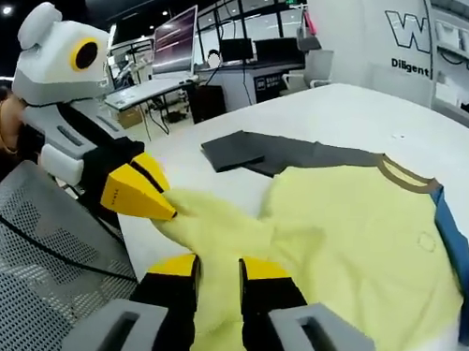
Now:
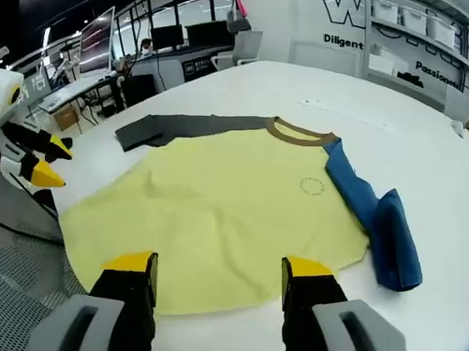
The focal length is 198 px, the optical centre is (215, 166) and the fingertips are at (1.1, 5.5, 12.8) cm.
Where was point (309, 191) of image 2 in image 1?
[425, 247]
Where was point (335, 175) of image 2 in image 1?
[444, 230]
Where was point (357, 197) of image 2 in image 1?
[461, 257]
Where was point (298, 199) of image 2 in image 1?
[417, 256]
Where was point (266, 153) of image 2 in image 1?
[381, 197]
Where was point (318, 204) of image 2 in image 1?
[434, 263]
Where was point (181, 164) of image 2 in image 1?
[299, 202]
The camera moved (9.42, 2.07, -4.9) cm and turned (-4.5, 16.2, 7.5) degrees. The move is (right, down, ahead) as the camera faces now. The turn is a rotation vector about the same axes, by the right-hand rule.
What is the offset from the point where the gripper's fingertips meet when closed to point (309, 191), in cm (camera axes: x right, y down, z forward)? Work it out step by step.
Same point in image 1: (425, 247)
Lens distortion: too large to triangulate
Estimated depth ≈ 23.6 cm
Right of the camera ≈ 12.2 cm
Down from the camera ≈ 3.2 cm
From the fingertips = (right, down, depth) − fingertips = (12.2, 3.2, 23.6) − (1.1, 5.5, 12.8) = (11.1, -2.3, 10.8) cm
Between the fingers? no
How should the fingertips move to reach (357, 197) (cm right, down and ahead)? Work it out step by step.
Same point in image 1: (461, 257)
Lens distortion: too large to triangulate
Estimated depth ≈ 20.0 cm
Right of the camera ≈ 17.8 cm
Down from the camera ≈ 3.9 cm
From the fingertips = (right, down, depth) − fingertips = (17.8, 3.9, 20.0) − (1.1, 5.5, 12.8) = (16.7, -1.6, 7.2) cm
Between the fingers? no
